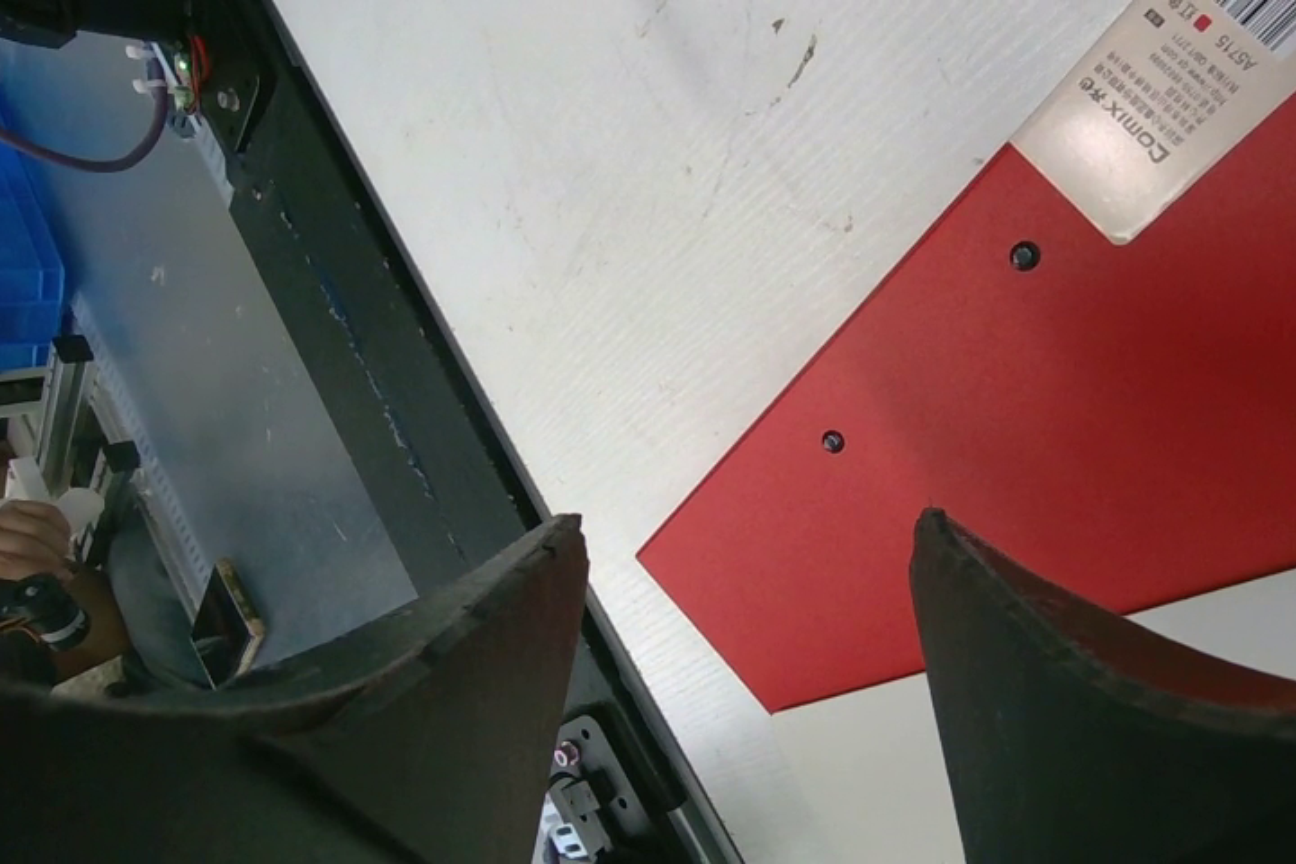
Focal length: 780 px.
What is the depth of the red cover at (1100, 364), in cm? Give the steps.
True span: about 12.0 cm
Endpoints: (1051, 186), (1166, 602)
Span in pixels = sqrt((1166 - 1051)^2 + (602 - 186)^2) = 432 px
Distance = focal length * true span / span in pixels = 780 * 12.0 / 432 = 21.7 cm
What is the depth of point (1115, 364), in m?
0.208
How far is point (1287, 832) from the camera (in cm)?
4.9
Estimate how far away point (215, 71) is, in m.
0.484
